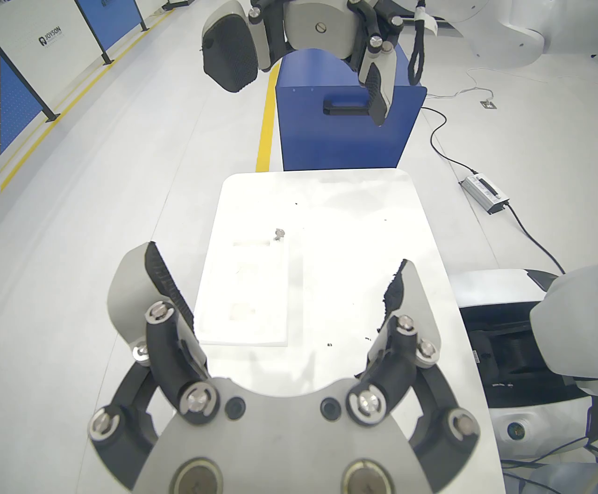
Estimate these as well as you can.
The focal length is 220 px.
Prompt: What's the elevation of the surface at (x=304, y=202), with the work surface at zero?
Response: Its height is 0.0 cm.

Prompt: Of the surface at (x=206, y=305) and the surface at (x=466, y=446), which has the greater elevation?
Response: It's the surface at (x=466, y=446).

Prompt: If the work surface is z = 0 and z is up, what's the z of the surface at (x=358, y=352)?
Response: It's 0.0 cm up.

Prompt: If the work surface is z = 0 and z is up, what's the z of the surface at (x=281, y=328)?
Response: It's 4.1 cm up.

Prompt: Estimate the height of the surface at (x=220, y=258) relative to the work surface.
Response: Its height is 3.4 cm.

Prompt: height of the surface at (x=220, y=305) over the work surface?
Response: Its height is 3.2 cm.

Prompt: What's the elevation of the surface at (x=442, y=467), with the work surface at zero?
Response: It's 42.7 cm up.

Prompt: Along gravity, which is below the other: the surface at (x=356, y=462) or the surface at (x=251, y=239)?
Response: The surface at (x=251, y=239) is lower.

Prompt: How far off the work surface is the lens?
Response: It's 50.1 cm up.

